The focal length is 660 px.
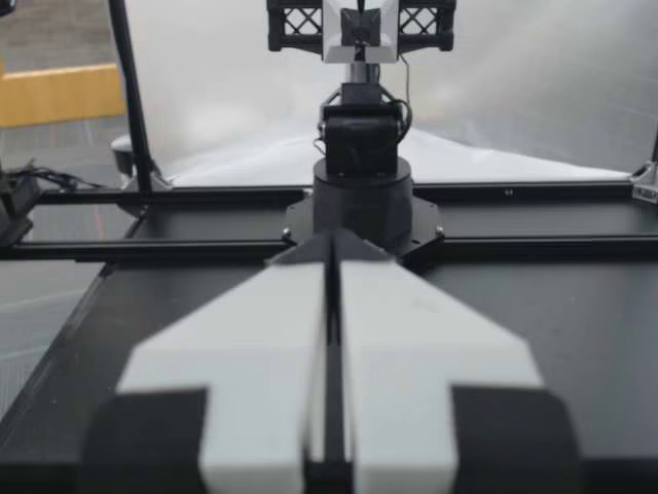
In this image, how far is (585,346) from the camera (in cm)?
64.3

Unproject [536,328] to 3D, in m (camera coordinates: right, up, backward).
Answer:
(0.215, -0.074, -0.670)

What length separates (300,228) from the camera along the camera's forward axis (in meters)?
0.857

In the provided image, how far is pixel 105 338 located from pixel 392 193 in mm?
375

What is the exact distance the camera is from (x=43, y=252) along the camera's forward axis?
2.795ft

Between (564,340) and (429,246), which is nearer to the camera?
(564,340)

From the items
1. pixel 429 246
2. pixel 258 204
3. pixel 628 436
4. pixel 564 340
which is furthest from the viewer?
pixel 258 204

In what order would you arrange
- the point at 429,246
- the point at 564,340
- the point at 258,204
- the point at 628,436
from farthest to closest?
the point at 258,204
the point at 429,246
the point at 564,340
the point at 628,436

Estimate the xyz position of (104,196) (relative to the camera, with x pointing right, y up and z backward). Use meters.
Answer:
(-0.345, 0.094, -1.018)

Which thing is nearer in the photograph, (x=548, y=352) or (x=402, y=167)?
(x=548, y=352)

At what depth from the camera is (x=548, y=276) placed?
770mm

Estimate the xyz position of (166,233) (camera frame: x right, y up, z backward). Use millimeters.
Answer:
(-227, 33, -928)

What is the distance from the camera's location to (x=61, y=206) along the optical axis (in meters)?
1.049

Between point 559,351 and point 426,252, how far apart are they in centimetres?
23.4

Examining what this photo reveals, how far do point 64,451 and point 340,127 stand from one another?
46.3 centimetres

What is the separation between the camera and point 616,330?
66.6cm

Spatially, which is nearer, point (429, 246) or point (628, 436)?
point (628, 436)

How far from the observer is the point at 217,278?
2.603 feet

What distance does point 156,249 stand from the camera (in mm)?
841

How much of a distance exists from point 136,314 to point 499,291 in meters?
0.407

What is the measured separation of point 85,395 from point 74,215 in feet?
1.644

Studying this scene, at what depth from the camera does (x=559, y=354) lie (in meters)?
0.631

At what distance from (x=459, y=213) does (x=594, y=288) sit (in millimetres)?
258
